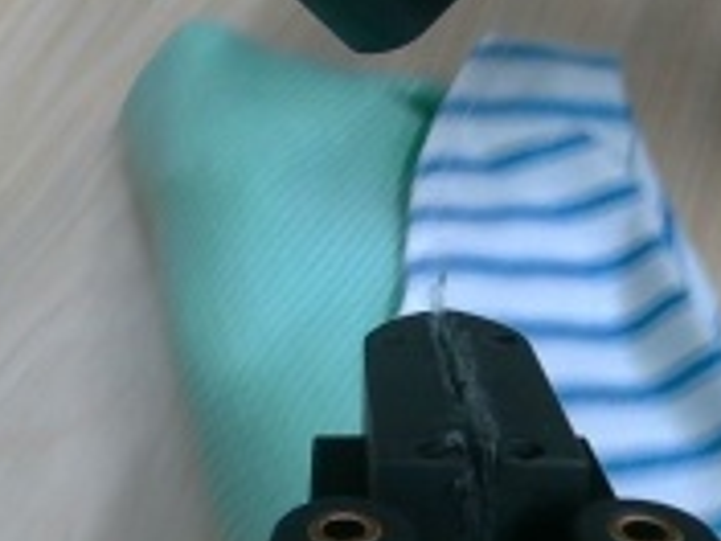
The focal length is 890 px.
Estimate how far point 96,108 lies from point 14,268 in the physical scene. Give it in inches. 1.9 in.
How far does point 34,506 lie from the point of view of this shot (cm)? 16.1 cm.
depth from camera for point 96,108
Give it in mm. 216 mm.
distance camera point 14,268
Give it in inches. 7.4 in.
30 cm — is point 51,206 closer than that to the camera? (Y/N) Y.
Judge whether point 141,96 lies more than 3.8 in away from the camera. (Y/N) Y.
